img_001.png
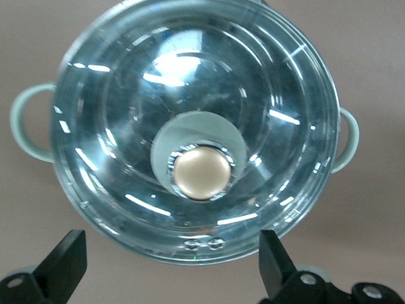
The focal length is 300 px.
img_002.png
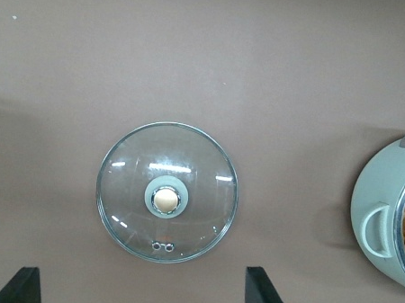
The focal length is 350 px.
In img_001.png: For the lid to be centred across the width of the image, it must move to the right.
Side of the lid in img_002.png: left.
